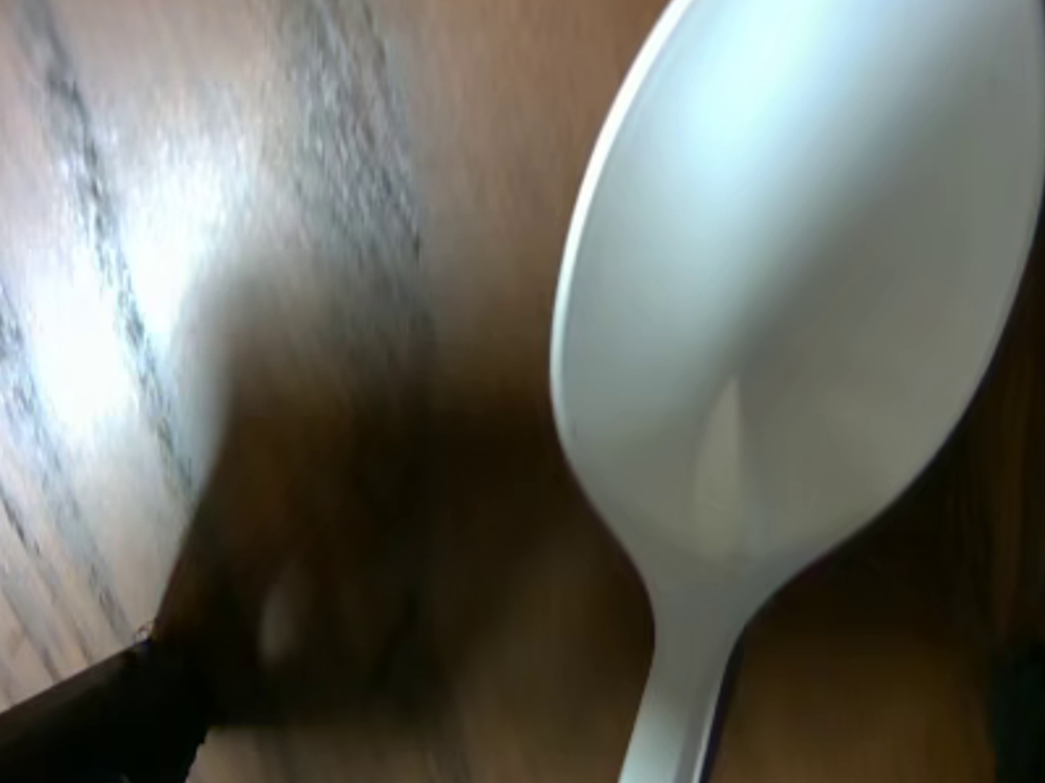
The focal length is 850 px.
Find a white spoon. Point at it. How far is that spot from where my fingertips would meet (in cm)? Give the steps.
Where the fingertips would meet: at (573, 688), depth ~ 9.5 cm
White spoon: at (805, 218), depth ~ 7.1 cm
Ahead = object depth - fingertip depth = 7.1 - 9.5 = -2.4 cm
Right of the fingertips ~ 2.0 cm
Down from the fingertips ~ -4.8 cm
Distance = sqrt(ahead**2 + right**2 + down**2) = sqrt((-2.4)**2 + 2.0**2 + (-4.8)**2) = 5.7 cm
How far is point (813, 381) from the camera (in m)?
0.077
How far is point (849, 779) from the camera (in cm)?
10.5
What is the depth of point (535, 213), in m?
0.078
